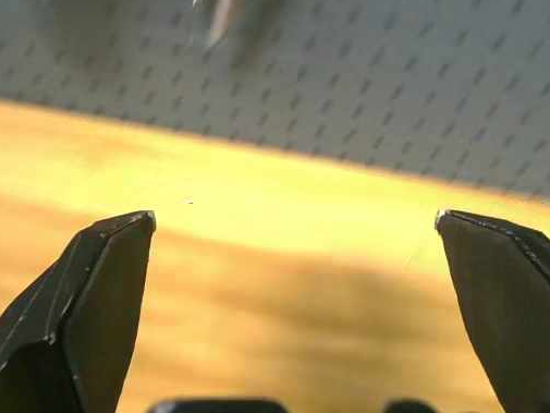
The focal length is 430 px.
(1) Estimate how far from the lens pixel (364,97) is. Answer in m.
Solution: approx. 0.319 m
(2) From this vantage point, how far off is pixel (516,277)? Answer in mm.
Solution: approx. 78 mm
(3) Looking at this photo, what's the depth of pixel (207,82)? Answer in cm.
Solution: approx. 32.5 cm
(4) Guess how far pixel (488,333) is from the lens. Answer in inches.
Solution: approx. 3.5 in
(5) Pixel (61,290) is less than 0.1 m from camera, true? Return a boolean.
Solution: true
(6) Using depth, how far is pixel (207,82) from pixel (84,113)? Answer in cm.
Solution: approx. 11.9 cm
